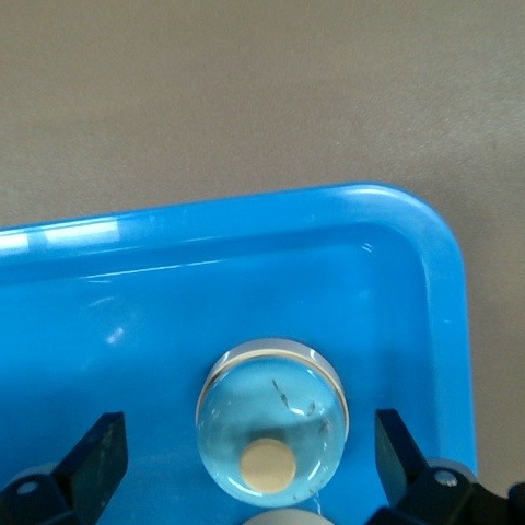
Measured from the fingertips in the gripper frame, the blue tray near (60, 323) lies 3.4 in to the left, 1.2 in up and 1.1 in forward.
